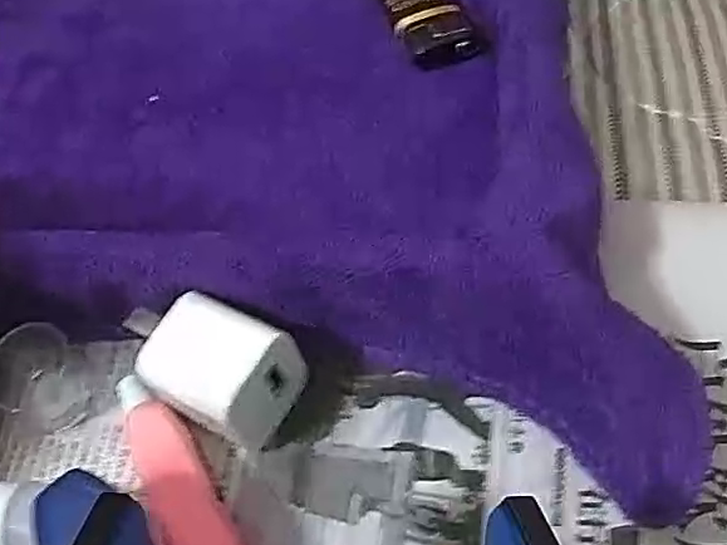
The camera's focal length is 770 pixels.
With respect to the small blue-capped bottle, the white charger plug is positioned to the right in the frame.
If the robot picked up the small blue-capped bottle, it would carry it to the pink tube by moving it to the right in the frame.
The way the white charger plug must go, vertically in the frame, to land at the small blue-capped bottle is down.
